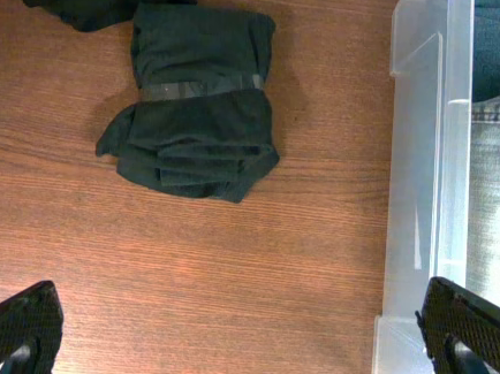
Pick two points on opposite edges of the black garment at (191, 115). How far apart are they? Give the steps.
Actual span ≈ 15.0 cm
Opposite edges: (183, 195), (203, 8)
Span in pixels = √((203 - 183)² + (195 - 8)²) = 188 px
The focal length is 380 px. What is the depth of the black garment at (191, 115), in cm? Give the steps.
Distance = focal length × actual span / span in pixels = 380 × 15.0 / 188 = 30.3 cm
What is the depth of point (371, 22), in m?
0.338
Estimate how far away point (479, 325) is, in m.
0.073
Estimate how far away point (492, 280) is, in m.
0.229
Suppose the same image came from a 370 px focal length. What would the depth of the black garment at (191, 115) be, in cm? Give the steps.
Distance = focal length × actual span / span in pixels = 370 × 15.0 / 188 = 29.5 cm
